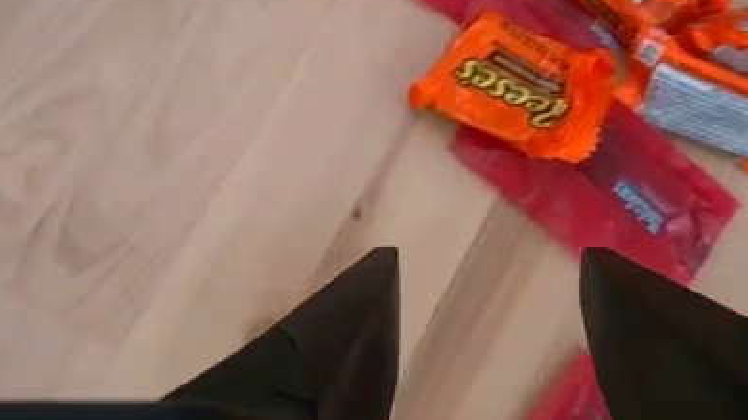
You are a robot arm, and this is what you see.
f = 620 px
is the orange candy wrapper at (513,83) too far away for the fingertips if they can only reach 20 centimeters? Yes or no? no
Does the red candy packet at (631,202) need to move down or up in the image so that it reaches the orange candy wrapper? up
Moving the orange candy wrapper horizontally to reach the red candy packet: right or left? right
